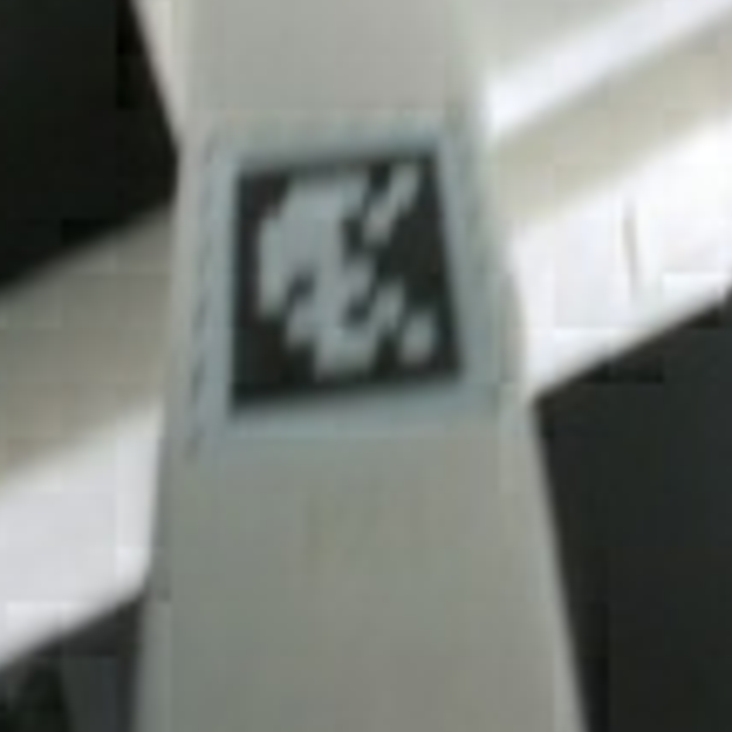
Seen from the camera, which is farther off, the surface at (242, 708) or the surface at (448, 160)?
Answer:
surface at (448, 160)
